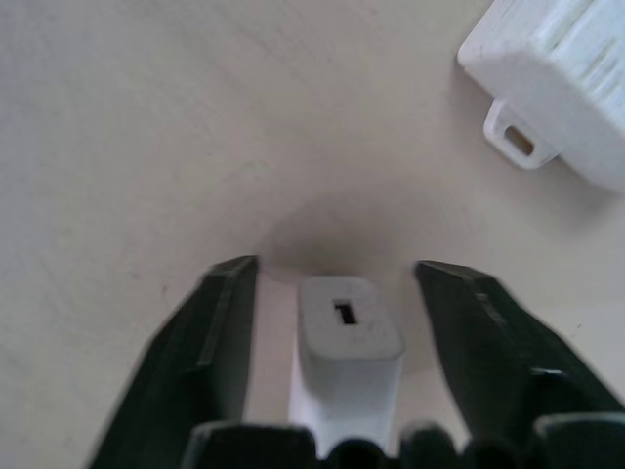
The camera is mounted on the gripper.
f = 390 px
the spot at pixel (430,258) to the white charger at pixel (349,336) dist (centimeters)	4.6
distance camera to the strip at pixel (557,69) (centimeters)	7.6
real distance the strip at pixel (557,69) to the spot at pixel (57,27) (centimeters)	10.9
